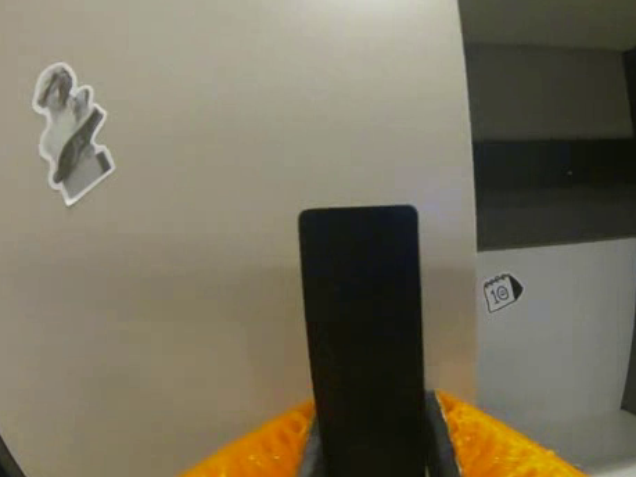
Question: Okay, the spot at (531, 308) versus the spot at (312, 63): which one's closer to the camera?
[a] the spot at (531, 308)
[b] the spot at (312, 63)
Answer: [b] the spot at (312, 63)

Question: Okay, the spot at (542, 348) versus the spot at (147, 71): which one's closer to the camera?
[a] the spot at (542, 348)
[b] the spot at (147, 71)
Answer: [b] the spot at (147, 71)

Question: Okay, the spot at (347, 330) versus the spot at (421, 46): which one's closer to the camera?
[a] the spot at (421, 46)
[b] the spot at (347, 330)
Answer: [b] the spot at (347, 330)

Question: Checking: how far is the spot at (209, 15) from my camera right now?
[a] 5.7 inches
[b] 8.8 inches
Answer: [a] 5.7 inches

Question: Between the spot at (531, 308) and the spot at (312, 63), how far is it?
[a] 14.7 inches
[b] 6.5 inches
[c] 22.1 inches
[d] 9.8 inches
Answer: [a] 14.7 inches

